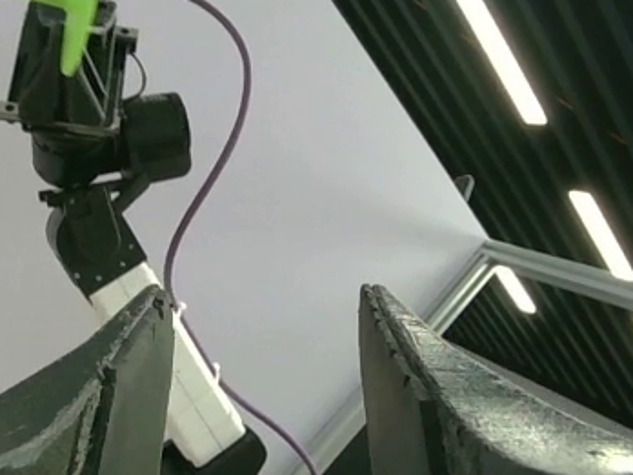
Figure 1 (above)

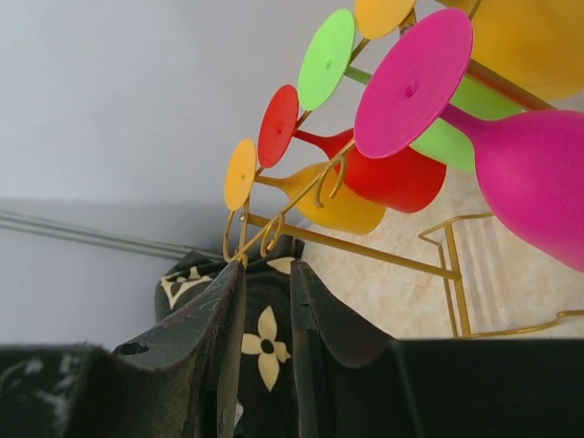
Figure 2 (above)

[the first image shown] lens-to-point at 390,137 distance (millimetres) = 1020
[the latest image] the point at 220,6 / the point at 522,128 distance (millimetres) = 434
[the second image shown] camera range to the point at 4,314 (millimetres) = 871
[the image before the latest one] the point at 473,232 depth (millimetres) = 1141
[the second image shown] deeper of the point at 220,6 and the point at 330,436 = point at 220,6
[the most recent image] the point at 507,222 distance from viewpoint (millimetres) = 233
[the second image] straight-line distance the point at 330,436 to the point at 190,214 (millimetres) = 936
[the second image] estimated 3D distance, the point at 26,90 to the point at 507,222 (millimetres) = 693
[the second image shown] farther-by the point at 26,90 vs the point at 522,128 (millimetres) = 415
